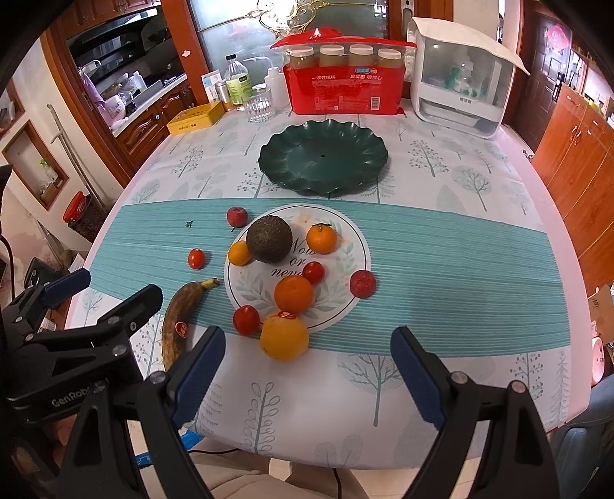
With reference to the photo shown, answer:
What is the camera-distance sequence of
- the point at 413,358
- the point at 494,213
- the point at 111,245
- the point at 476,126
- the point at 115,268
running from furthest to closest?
the point at 476,126, the point at 111,245, the point at 115,268, the point at 494,213, the point at 413,358

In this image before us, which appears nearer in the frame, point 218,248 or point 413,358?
point 413,358

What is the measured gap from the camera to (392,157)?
41.0cm

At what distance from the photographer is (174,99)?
4.248 feet

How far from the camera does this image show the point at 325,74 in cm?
40.7

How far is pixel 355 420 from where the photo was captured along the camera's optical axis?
0.215m

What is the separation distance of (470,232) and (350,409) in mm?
316

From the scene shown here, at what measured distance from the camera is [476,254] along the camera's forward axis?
29.2 centimetres

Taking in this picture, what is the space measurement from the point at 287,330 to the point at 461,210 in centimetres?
34.2

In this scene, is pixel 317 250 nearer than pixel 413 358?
No

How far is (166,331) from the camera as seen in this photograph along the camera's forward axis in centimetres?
25.5

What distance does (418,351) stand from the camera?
0.298 ft

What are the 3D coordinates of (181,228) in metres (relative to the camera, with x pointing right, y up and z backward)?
(-0.231, 0.065, -0.381)

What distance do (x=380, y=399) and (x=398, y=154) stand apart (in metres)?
0.431

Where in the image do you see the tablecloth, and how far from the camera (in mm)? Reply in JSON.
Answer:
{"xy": [441, 269], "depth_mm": 290}

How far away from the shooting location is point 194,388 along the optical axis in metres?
0.077

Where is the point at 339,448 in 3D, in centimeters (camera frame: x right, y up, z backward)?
(3.5, -20.6, -20.0)

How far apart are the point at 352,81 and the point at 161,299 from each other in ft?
1.886
